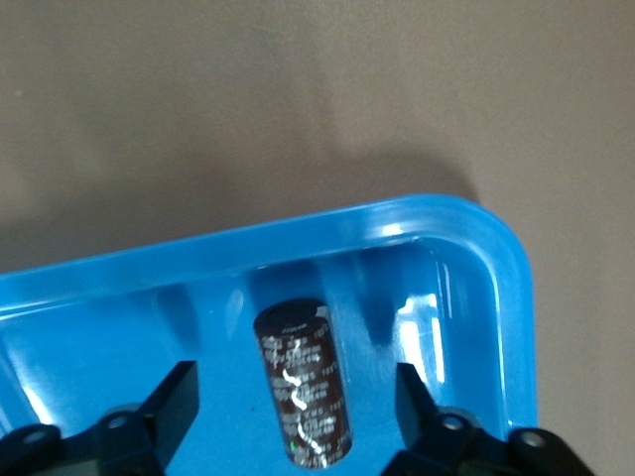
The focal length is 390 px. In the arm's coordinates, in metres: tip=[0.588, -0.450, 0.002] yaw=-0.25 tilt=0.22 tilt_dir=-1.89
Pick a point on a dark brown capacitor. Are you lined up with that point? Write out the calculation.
Dark brown capacitor: pixel (303, 382)
Where the gripper would land: (296, 387)
Offset right in the image ~ 0.005 m
Offset up in the image ~ 0.020 m
Image right, in the arm's axes = (cos(yaw), sin(yaw)) = (cos(-0.25), sin(-0.25)) = (0.969, -0.247)
Image up, in the arm's axes = (-sin(yaw), cos(yaw)) = (0.247, 0.969)
Move = offset right * image right + offset up * image up = 0.005 * (0.969, -0.247) + 0.020 * (0.247, 0.969) = (0.010, 0.018) m
New position = tip + move = (0.588, -0.450) + (0.010, 0.018) = (0.598, -0.432) m
Distance to move = sqrt(0.010**2 + 0.018**2) = 0.021 m
Lined up (within 0.02 m)? 0.021 >= 0.02, so no
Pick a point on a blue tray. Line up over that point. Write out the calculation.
Blue tray: pixel (466, 228)
Where the gripper would land: (296, 387)
Offset right in the image ~ 0.057 m
Offset up in the image ~ 0.076 m
Image right, in the arm's axes = (cos(yaw), sin(yaw)) = (cos(-0.25), sin(-0.25)) = (0.969, -0.247)
Image up, in the arm's axes = (-sin(yaw), cos(yaw)) = (0.247, 0.969)
Move = offset right * image right + offset up * image up = 0.057 * (0.969, -0.247) + 0.076 * (0.247, 0.969) = (0.074, 0.060) m
New position = tip + move = (0.588, -0.450) + (0.074, 0.060) = (0.662, -0.390) m
Distance to move = sqrt(0.074**2 + 0.060**2) = 0.095 m
Lined up already (within 0.02 m)? 0.095 >= 0.02, so no
